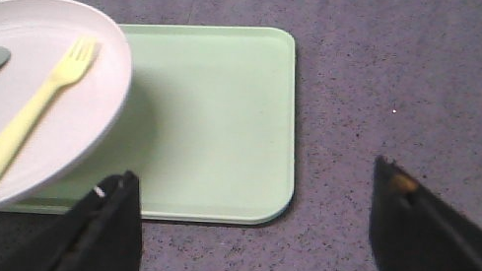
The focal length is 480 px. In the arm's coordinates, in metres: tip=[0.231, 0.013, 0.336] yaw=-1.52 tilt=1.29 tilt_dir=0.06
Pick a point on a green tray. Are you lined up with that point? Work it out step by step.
Green tray: at (203, 129)
Going straight down, the gripper lands: below the picture
Offset right in the picture ≈ -0.056 m
Offset up in the picture ≈ 0.258 m
Picture right, in the arm's axes = (cos(yaw), sin(yaw)) = (cos(-1.52), sin(-1.52)) = (0.051, -0.999)
Picture up, in the arm's axes = (-sin(yaw), cos(yaw)) = (0.999, 0.051)
Move = offset right · picture right + offset up · picture up = -0.056 · (0.051, -0.999) + 0.258 · (0.999, 0.051) = (0.255, 0.069) m
New position = tip + move = (0.231, 0.013) + (0.255, 0.069) = (0.486, 0.082) m
Length of the move = √(0.255² + 0.069²) = 0.264 m
Lined up (within 0.02 m)? 0.264 ≥ 0.02, so no
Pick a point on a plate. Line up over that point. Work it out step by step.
Plate: at (34, 26)
Going straight down, the gripper lands: below the picture
Offset right in the picture ≈ -0.213 m
Offset up in the picture ≈ 0.333 m
Picture right, in the arm's axes = (cos(yaw), sin(yaw)) = (cos(-1.52), sin(-1.52)) = (0.051, -0.999)
Picture up, in the arm's axes = (-sin(yaw), cos(yaw)) = (0.999, 0.051)
Move = offset right · picture right + offset up · picture up = -0.213 · (0.051, -0.999) + 0.333 · (0.999, 0.051) = (0.322, 0.230) m
New position = tip + move = (0.231, 0.013) + (0.322, 0.230) = (0.553, 0.243) m
Length of the move = √(0.322² + 0.230²) = 0.396 m
Lined up before moving (within 0.02 m)? 0.396 ≥ 0.02, so no
